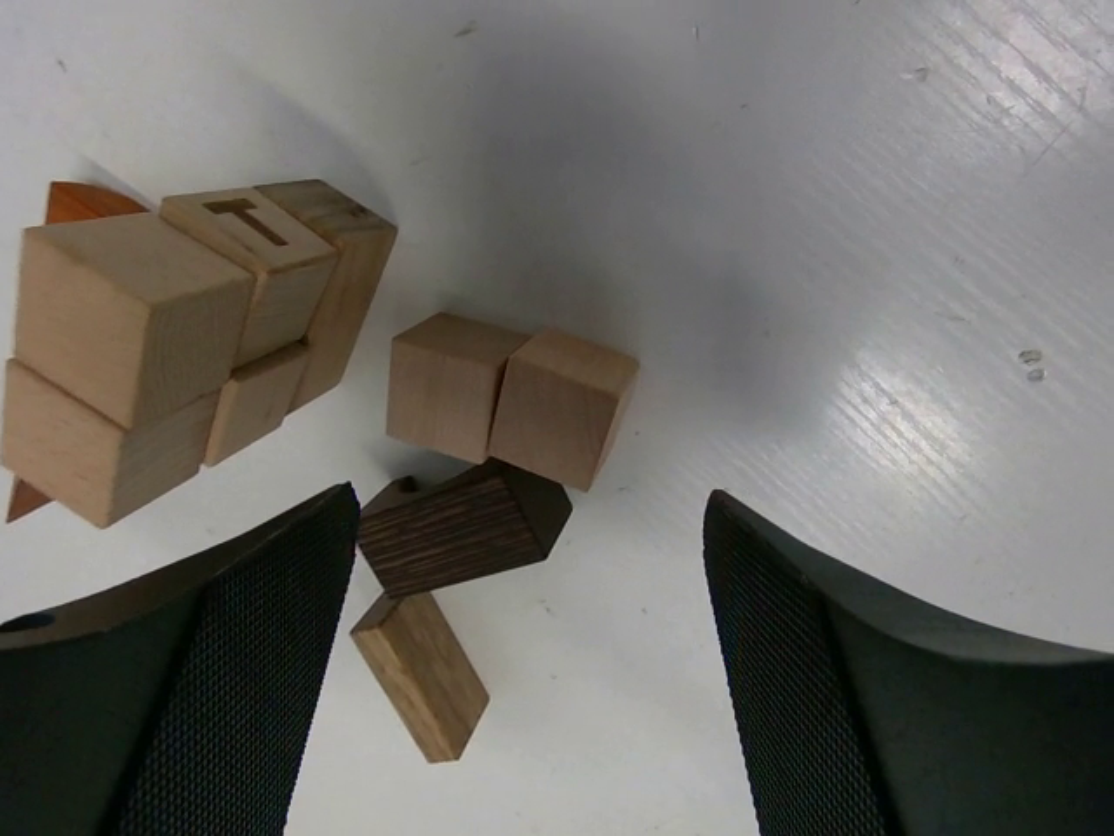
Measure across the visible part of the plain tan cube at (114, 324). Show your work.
Real size ~ 4.0 cm
Opposite edges: (72, 393), (173, 229)
Size in the image = sqrt((173 - 72)**2 + (393 - 229)**2) = 193 px
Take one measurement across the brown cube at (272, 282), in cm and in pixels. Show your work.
Real size ~ 4.0 cm
Opposite edges: (226, 189), (301, 339)
Size in the image = sqrt((301 - 226)**2 + (339 - 189)**2) = 168 px
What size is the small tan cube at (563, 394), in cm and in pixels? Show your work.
Real size ~ 3.9 cm
Opposite edges: (536, 472), (583, 341)
Size in the image = sqrt((583 - 536)**2 + (472 - 341)**2) = 139 px
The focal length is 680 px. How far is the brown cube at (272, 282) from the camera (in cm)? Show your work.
Distance from the camera = focal length * real size / size in the image = 680 * 4.0 / 168 = 16.2 cm
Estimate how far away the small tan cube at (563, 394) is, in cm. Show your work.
Distance from the camera = focal length * real size / size in the image = 680 * 3.9 / 139 = 19.1 cm
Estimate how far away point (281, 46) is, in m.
0.187
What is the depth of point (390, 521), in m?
0.205
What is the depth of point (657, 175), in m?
0.174
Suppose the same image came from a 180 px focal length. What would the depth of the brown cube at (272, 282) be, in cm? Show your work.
Distance from the camera = focal length * real size / size in the image = 180 * 4.0 / 168 = 4.3 cm
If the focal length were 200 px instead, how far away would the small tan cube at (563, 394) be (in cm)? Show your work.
Distance from the camera = focal length * real size / size in the image = 200 * 3.9 / 139 = 5.6 cm
